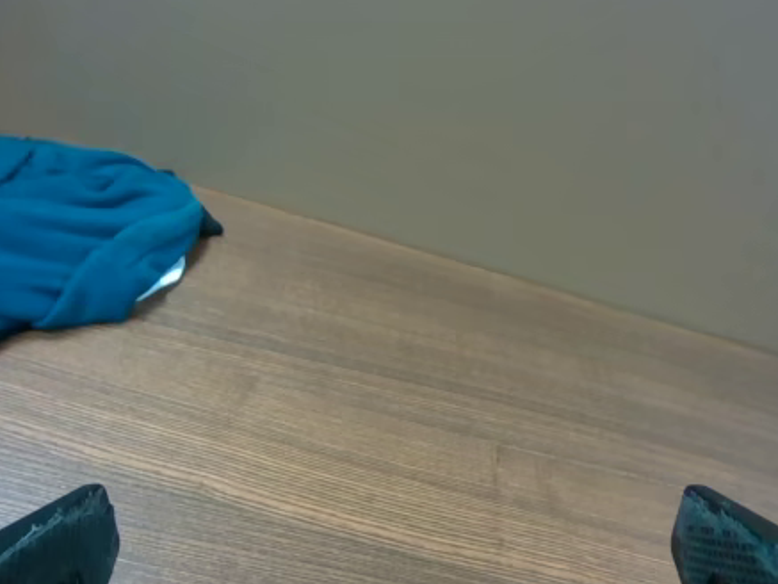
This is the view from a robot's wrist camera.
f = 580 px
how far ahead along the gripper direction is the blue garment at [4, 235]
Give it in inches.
11.0 in.
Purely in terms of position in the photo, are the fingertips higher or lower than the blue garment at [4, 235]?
Lower.
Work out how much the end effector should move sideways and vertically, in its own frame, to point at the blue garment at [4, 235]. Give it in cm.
Left: 25.4 cm, down: 4.7 cm.
